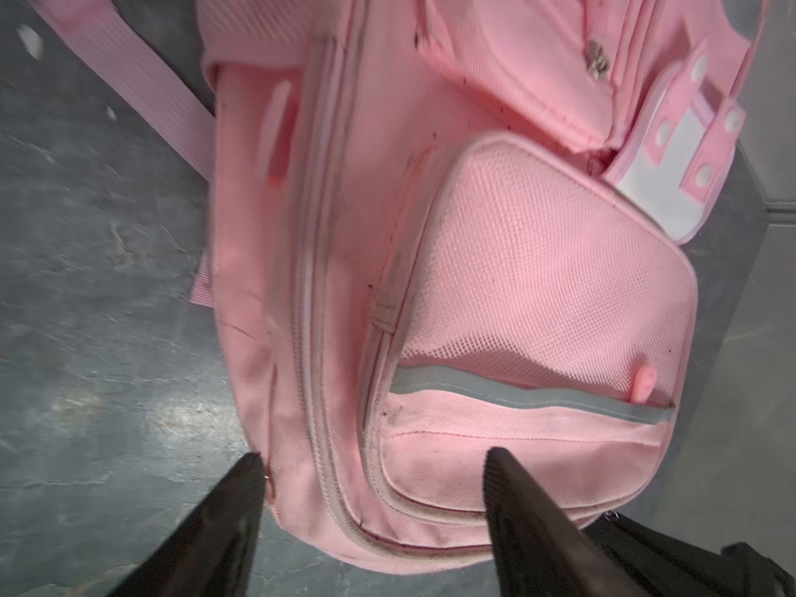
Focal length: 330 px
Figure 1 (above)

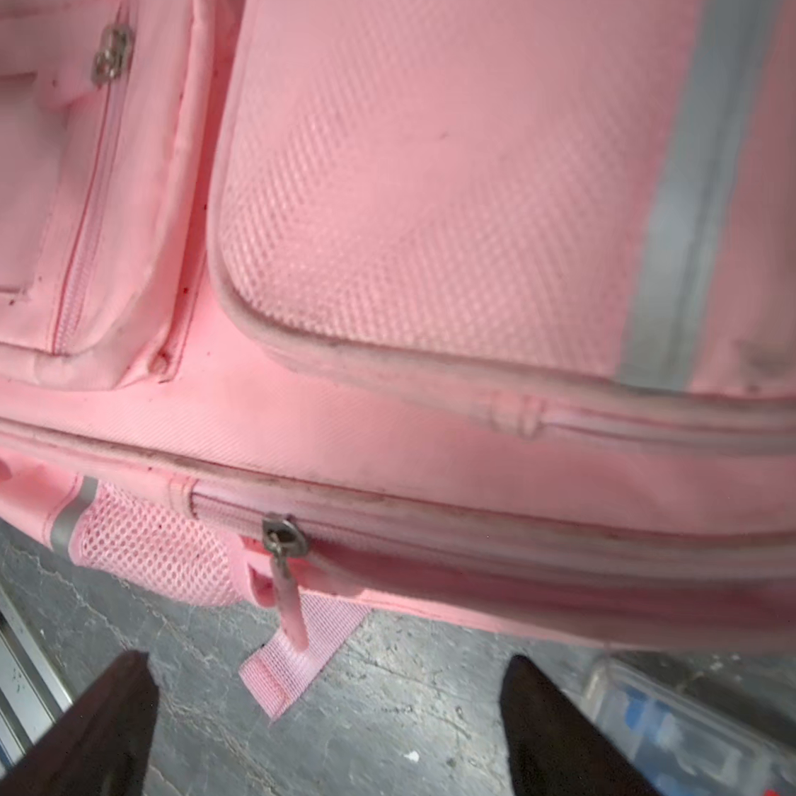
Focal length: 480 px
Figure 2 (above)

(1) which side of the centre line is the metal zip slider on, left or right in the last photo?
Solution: left
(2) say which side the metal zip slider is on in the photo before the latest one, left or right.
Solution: right
